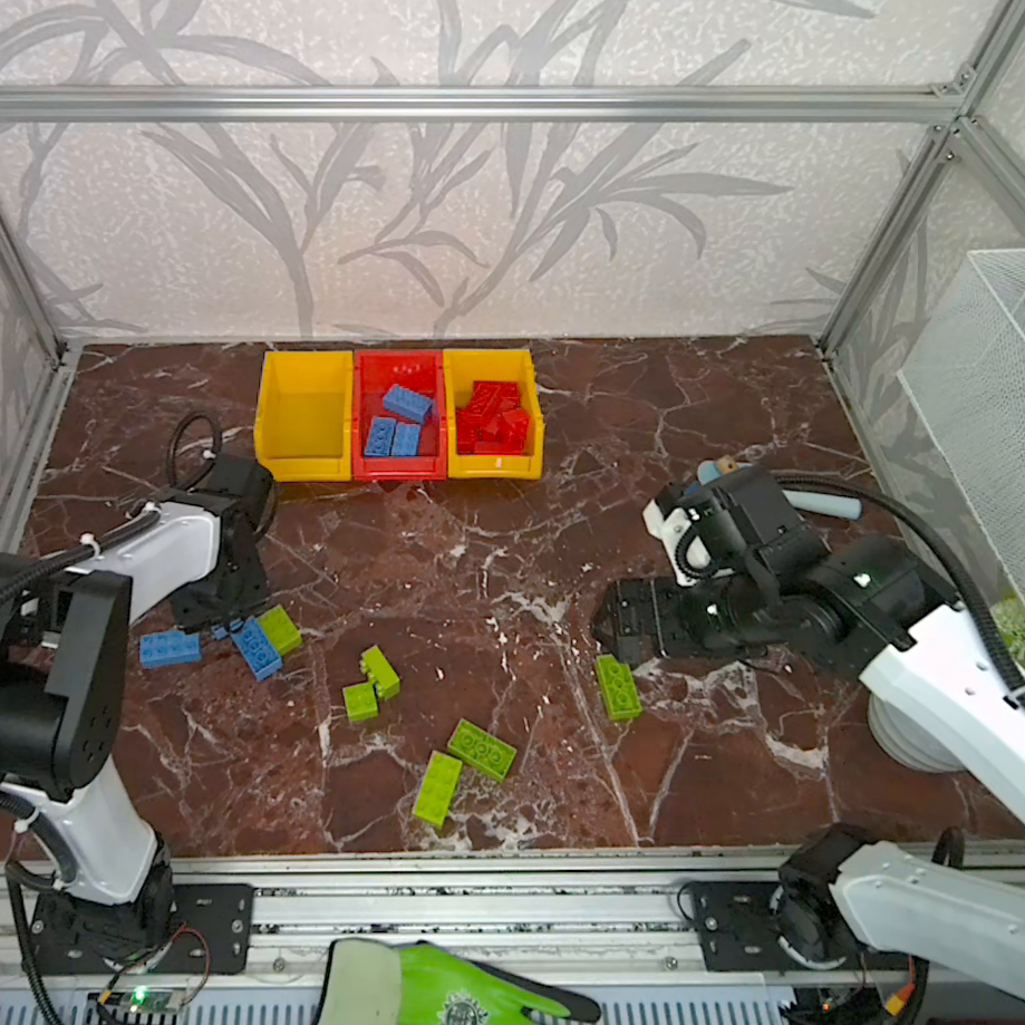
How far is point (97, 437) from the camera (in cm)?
112.4
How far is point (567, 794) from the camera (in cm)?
83.1
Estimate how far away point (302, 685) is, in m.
0.902
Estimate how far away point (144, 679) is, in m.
0.906
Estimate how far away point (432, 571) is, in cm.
99.2
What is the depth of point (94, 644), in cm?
48.6
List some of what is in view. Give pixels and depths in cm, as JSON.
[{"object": "green lego brick", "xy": [438, 784], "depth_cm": 81.7}, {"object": "green lego brick", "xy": [471, 742], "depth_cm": 84.1}, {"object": "small green lego brick", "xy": [360, 702], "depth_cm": 87.4}, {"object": "green lego brick", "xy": [376, 667], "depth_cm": 88.7}]
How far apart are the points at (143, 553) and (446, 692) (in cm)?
44.4
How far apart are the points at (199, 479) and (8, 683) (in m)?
0.340
